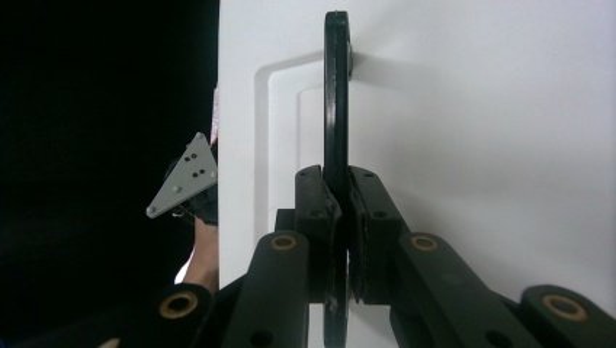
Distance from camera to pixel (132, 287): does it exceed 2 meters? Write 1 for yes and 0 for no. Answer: 0
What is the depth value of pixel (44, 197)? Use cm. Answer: The camera is 91.6 centimeters from pixel (44, 197).
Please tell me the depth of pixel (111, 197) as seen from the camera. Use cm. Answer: 102.7 centimeters, roughly.
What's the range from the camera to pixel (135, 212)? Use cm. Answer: Pixel (135, 212) sits about 109.1 centimeters away.
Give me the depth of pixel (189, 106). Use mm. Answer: Roughly 1121 millimeters from the viewpoint.
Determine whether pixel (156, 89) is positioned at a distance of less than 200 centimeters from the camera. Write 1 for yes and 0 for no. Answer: 1
